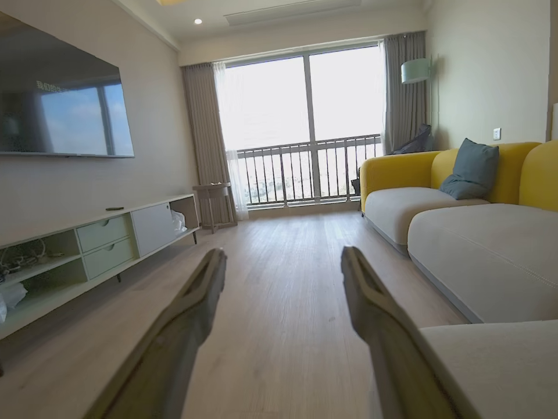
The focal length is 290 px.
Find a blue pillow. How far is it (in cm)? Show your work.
Pixel: (469, 168)
Opposite edges: (459, 200), (487, 145)
Size in pixels = sqrt((487 - 459)^2 + (200 - 145)^2) = 62 px
Actual size: about 32.4 cm
Depth = focal length * actual size / size in pixels = 290 * 32.4 / 62 = 151.5 cm
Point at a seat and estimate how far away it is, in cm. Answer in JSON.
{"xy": [543, 366], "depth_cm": 36.4}
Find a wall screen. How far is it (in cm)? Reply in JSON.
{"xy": [37, 93], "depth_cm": 155.0}
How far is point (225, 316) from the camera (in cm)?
132.3
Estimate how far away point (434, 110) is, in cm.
291.3
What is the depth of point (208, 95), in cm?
340.5
